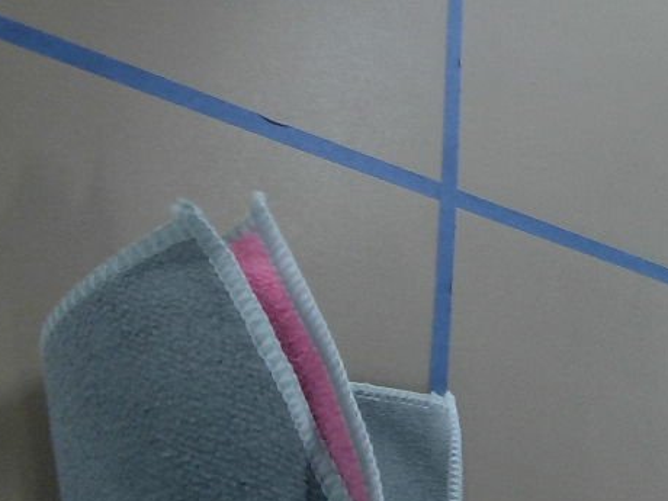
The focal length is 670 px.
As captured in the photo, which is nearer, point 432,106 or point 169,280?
point 169,280

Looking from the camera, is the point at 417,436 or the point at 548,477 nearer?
the point at 417,436

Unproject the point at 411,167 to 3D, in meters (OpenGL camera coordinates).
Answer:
(0.038, 0.041, -0.333)

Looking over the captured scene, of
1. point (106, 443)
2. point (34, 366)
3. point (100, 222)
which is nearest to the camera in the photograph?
point (106, 443)

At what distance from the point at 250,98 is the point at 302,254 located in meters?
0.07

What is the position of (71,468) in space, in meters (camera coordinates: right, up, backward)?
(-0.076, -0.064, -0.197)

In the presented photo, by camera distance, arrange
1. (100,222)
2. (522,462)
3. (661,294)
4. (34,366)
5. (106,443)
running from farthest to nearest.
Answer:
(661,294), (522,462), (100,222), (34,366), (106,443)

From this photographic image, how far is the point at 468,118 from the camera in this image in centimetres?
36.2

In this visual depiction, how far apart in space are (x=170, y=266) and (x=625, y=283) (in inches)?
10.93

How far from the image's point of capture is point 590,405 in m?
0.34

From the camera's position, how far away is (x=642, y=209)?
0.41 meters

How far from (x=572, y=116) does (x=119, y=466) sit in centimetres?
32.7

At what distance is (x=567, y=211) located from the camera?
37.6 cm

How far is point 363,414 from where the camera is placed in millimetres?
272

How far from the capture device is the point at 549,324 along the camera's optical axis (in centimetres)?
34.3

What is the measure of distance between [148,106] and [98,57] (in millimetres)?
28

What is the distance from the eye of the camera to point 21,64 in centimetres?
25.6

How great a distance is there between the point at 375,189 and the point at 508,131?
103mm

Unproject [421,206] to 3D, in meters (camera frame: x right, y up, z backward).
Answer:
(0.043, 0.021, -0.328)

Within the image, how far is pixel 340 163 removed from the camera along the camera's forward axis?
31.3 centimetres

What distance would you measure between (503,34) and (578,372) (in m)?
0.20

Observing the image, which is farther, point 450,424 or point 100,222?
point 450,424

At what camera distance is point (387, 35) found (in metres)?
0.35
